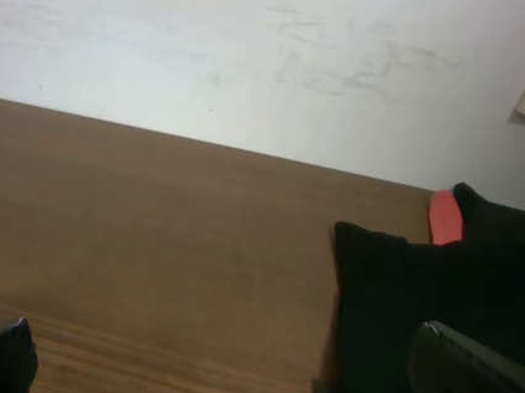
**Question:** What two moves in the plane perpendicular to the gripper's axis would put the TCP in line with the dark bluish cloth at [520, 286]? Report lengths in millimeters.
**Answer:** 302 mm to the right, then 186 mm down.

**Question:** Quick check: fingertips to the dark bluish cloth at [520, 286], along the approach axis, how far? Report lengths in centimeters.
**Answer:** 26.2 cm.

